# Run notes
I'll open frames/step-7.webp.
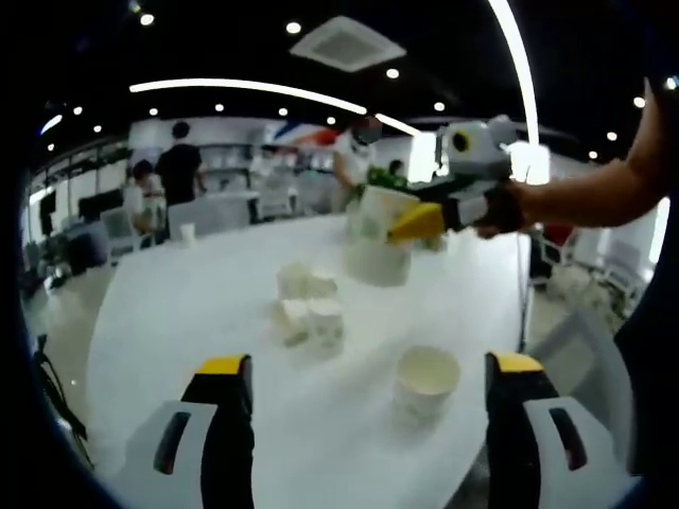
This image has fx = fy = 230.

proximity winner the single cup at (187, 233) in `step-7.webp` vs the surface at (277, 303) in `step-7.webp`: the surface at (277, 303) in `step-7.webp`
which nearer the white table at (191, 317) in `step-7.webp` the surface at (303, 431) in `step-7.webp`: the surface at (303, 431) in `step-7.webp`
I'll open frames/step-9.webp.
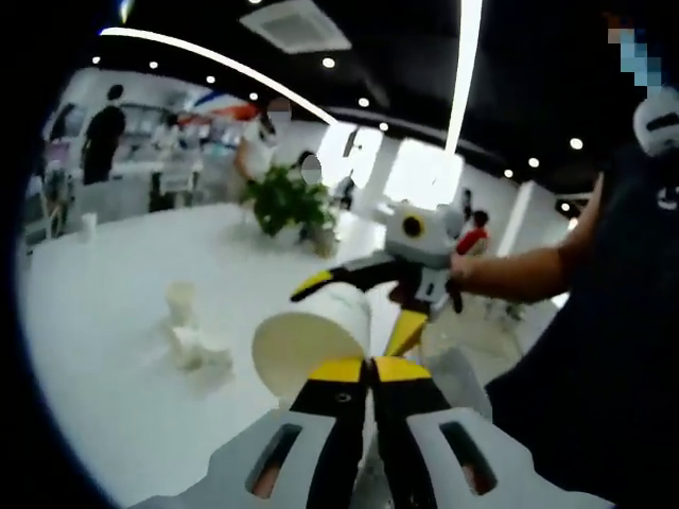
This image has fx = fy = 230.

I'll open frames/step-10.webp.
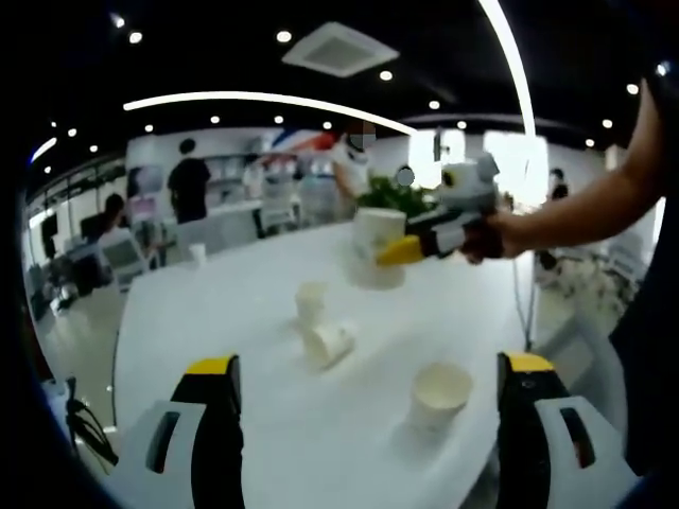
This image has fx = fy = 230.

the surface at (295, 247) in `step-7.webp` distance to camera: 823 millimeters
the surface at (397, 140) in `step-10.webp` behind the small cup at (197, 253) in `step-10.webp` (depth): 5802 millimeters
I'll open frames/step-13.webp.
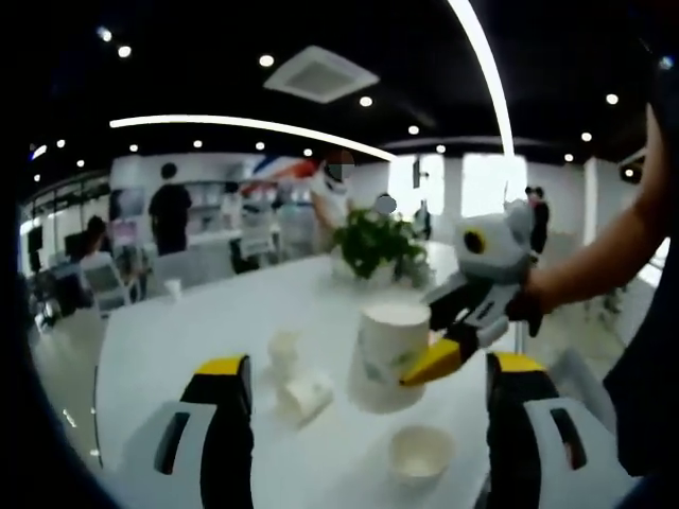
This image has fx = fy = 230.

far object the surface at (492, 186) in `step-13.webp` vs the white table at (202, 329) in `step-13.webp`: the surface at (492, 186) in `step-13.webp`
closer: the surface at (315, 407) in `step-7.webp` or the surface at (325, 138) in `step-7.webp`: the surface at (315, 407) in `step-7.webp`
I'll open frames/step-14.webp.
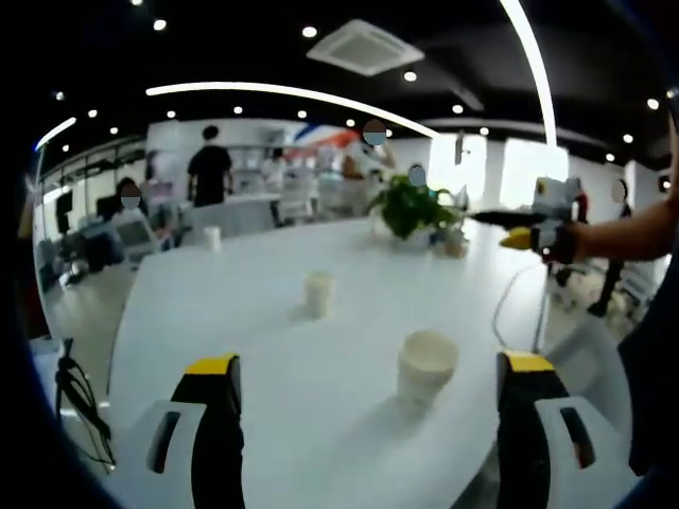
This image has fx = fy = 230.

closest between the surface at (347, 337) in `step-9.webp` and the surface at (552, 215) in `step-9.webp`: the surface at (347, 337) in `step-9.webp`
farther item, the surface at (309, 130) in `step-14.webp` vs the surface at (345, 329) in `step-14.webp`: the surface at (309, 130) in `step-14.webp`
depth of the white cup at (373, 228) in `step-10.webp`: 247 millimeters
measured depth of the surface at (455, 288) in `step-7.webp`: 586 millimeters
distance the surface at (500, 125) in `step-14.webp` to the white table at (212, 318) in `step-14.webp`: 6475 millimeters
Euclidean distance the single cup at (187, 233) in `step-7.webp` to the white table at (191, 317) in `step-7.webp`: 619 millimeters
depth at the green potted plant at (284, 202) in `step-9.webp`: 807 millimeters
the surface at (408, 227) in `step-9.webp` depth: 252 millimeters
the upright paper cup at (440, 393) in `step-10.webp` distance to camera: 206 millimeters
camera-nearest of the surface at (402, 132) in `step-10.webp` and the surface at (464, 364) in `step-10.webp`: the surface at (464, 364) in `step-10.webp`
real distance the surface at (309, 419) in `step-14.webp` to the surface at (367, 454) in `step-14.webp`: 95 millimeters
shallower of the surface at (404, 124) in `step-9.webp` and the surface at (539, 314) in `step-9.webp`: the surface at (539, 314) in `step-9.webp`
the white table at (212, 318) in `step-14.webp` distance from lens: 436 millimeters
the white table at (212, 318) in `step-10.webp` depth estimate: 469 millimeters
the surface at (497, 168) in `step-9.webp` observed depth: 5119 millimeters
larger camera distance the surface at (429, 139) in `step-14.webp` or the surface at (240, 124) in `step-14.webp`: the surface at (429, 139) in `step-14.webp`
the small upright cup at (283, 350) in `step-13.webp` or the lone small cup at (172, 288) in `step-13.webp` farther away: the lone small cup
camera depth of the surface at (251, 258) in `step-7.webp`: 697 millimeters
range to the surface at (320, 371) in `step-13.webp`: 502 millimeters
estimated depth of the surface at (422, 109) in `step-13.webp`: 4026 millimeters
